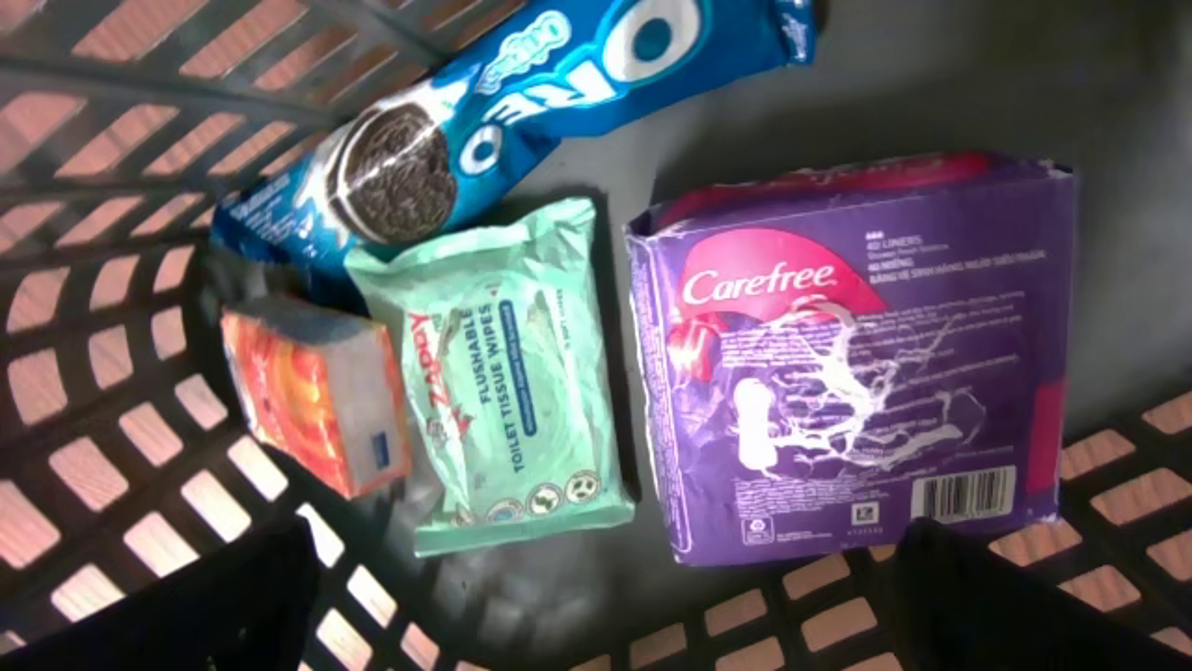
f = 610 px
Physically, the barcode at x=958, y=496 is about 33 mm in length.
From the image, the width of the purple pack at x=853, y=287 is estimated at 122 mm.
